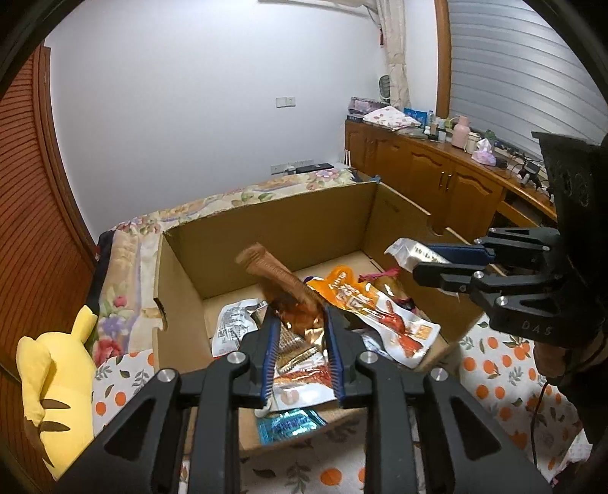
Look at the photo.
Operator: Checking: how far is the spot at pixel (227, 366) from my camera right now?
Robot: approximately 0.2 ft
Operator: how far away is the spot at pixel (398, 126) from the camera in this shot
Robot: approximately 4.6 ft
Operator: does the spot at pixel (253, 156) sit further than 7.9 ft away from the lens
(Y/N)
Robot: N
